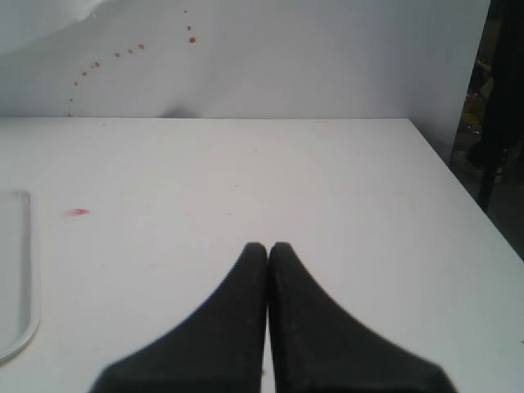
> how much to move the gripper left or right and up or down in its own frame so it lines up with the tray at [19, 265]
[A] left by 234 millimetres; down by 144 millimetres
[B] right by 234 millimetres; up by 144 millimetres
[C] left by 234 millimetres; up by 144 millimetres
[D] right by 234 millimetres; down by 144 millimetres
A
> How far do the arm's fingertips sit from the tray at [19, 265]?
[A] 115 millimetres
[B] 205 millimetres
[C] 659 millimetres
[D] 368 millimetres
D
